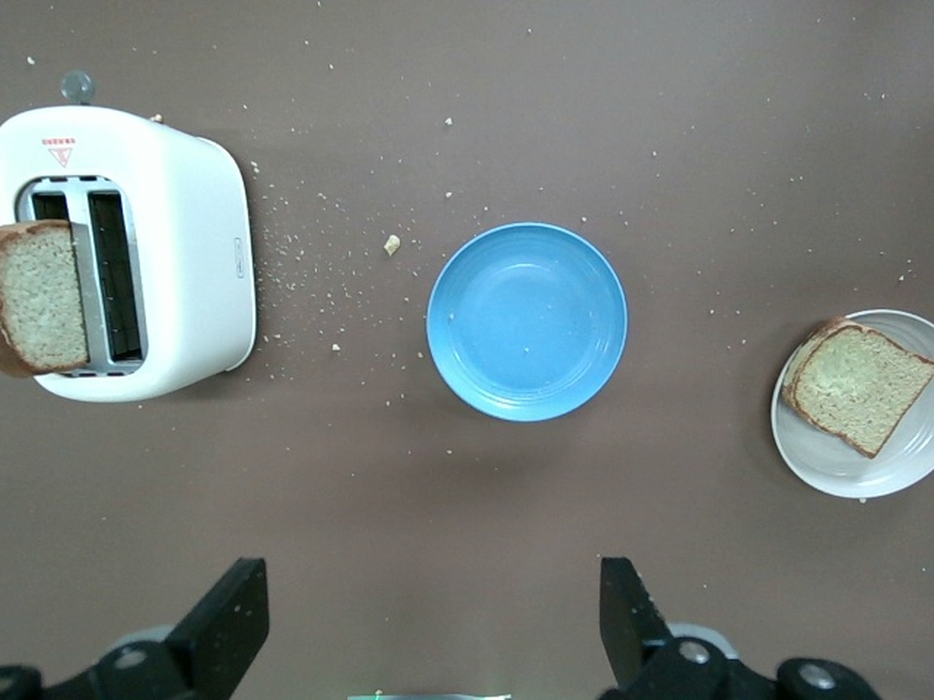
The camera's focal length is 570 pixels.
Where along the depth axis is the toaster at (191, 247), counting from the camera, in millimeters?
450 mm

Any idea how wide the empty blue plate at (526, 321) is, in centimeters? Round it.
20 cm

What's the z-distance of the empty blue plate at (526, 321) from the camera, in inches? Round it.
23 in

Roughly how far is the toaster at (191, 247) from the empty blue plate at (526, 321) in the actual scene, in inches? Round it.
12 in

